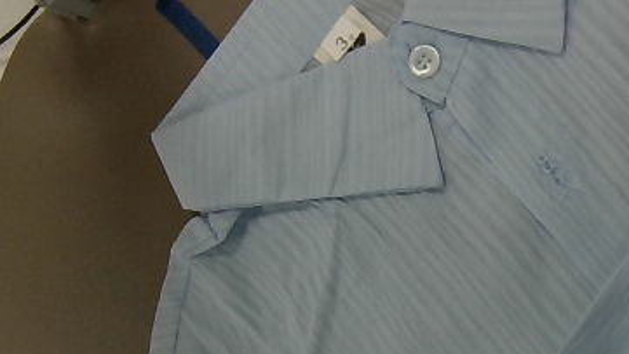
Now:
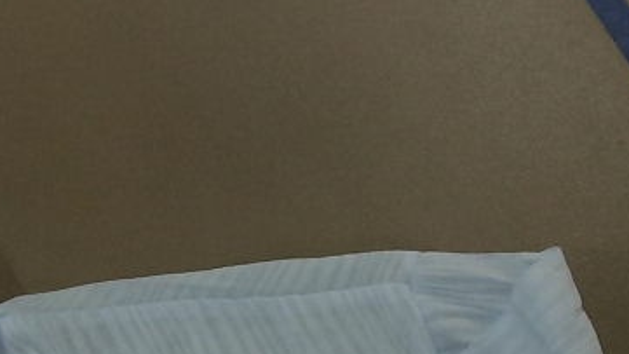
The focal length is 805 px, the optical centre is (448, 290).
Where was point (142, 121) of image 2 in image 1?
out of view
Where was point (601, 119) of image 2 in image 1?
out of view
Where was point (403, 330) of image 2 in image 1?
out of view
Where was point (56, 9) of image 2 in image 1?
out of view
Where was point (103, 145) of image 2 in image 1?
out of view
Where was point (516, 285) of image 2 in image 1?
out of view
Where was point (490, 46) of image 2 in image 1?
out of view
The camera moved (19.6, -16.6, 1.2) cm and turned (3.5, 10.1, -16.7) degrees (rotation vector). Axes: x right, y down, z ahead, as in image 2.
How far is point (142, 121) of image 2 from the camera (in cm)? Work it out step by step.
Match in image 1: out of view, so can't triangulate
Depth ≈ 29.0 cm
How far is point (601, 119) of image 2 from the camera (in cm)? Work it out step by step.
Match in image 1: out of view, so can't triangulate
Depth ≈ 25.1 cm
